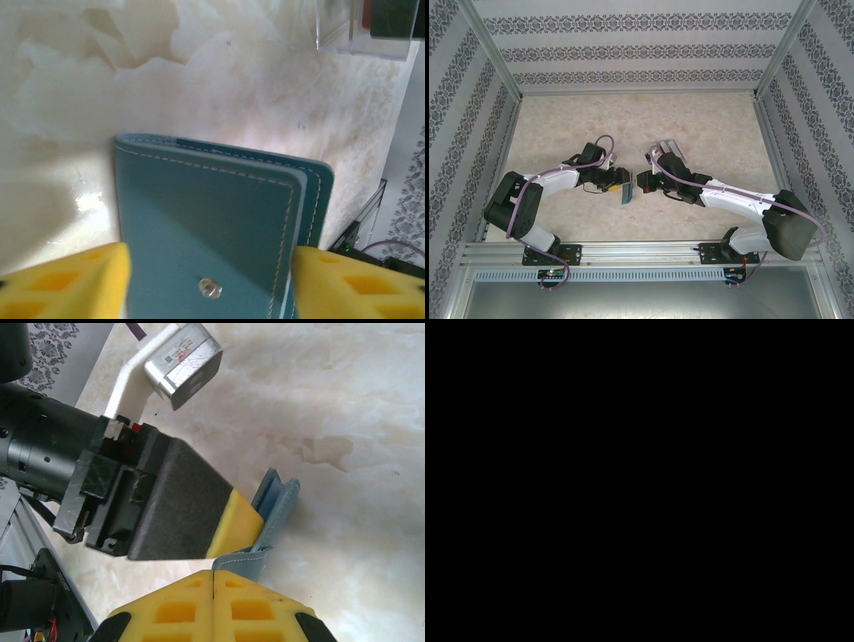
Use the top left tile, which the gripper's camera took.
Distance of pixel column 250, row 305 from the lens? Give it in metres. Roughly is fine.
Pixel column 250, row 305 sits about 0.10 metres away.
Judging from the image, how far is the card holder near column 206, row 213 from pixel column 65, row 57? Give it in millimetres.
The distance is about 70 millimetres.
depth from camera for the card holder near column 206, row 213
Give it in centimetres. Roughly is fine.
The camera is 9 centimetres from the card holder near column 206, row 213.
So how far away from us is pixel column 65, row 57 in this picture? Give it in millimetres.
Roughly 85 millimetres from the viewpoint.
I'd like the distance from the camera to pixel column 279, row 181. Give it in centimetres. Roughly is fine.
Maybe 8 centimetres.
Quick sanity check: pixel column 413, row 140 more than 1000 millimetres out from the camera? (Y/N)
N
